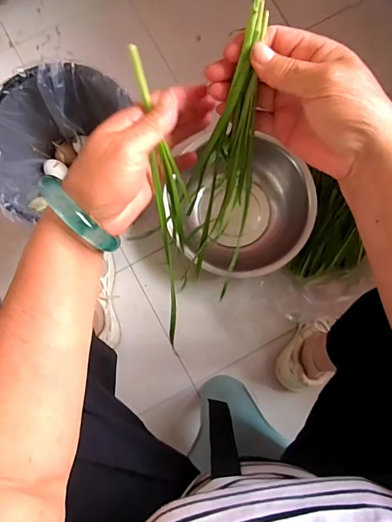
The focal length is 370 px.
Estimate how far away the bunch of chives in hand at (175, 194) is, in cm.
34.3
